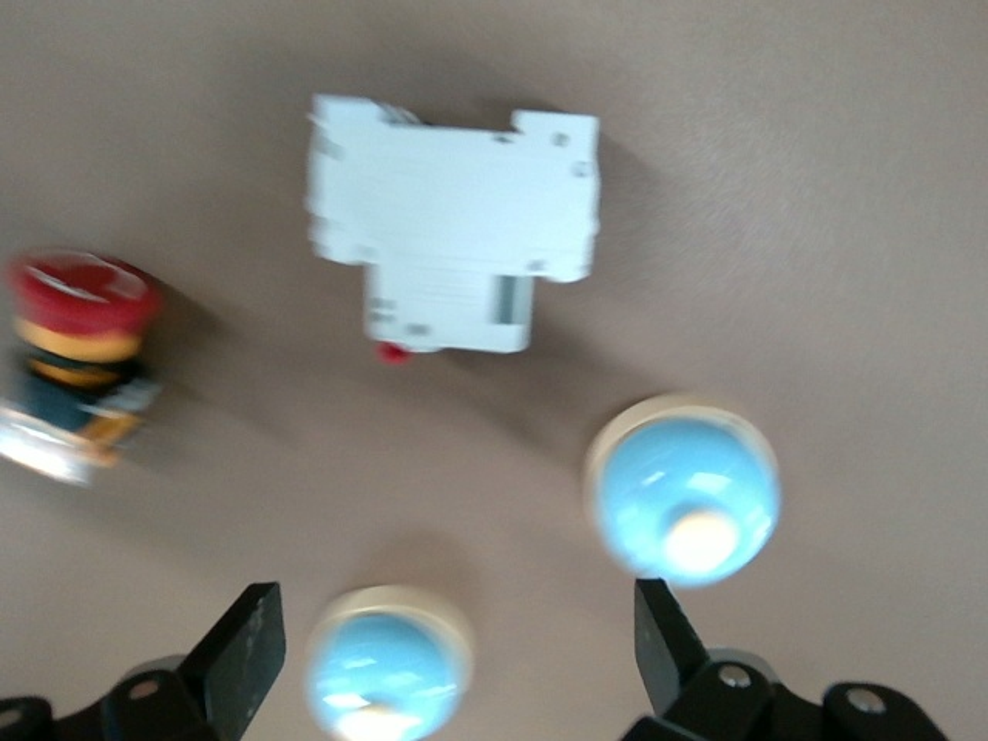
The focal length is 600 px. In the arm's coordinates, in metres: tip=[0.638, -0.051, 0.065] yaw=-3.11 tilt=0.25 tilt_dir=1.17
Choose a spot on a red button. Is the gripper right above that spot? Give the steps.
Red button: at (73, 292)
Going straight down, the gripper lands at: (487, 467)
Gap right in the image ≈ -0.129 m
Gap up in the image ≈ 0.072 m
Image right, in the arm's axes = (cos(yaw), sin(yaw)) = (cos(-3.11), sin(-3.11)) = (-1.000, -0.032)
Image up, in the arm's axes = (-sin(yaw), cos(yaw)) = (0.032, -1.000)
Move = gap right * image right + gap up * image up = -0.129 * (-1.000, -0.032) + 0.072 * (0.032, -1.000) = (0.131, -0.068) m
Target = tip + move = (0.638, -0.051) + (0.131, -0.068) = (0.769, -0.119) m
Length of the move = sqrt(0.131^2 + (-0.068)^2) = 0.148 m
Lined up (within 0.02 m)? 0.148 >= 0.02, so no
